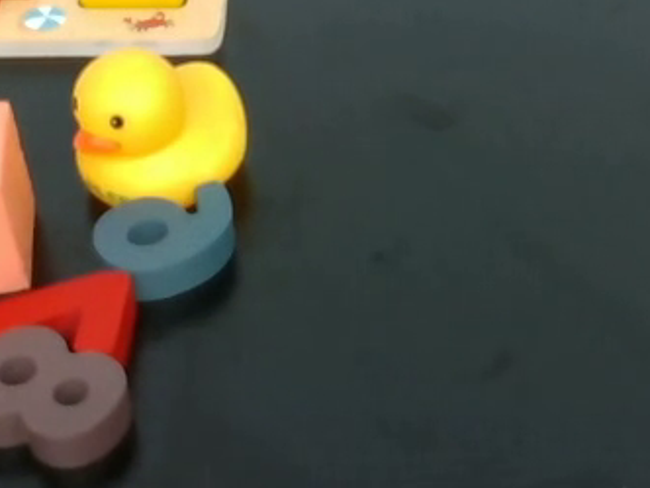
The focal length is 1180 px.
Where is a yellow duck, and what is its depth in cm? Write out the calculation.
Location: (157, 128)
Opposite edges: (79, 128), (245, 128)
Span in the image = 245 − 79 = 166 px
Real span ≈ 4.7 cm
Depth = focal length × real span / span in the image = 1180 × 4.7 / 166 = 33.4 cm
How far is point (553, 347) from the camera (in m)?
0.296
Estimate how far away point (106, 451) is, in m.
0.266
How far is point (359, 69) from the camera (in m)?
0.387
